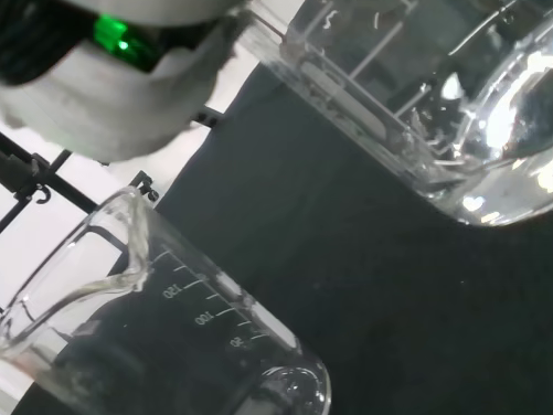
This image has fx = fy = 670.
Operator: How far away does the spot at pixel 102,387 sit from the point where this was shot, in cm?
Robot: 20.1 cm
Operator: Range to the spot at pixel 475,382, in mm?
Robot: 194 mm
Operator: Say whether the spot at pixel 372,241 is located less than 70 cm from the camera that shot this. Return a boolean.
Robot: true
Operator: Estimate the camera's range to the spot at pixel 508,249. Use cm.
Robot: 22.4 cm
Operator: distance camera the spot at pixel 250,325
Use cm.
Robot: 22.2 cm
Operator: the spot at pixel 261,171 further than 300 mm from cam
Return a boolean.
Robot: true
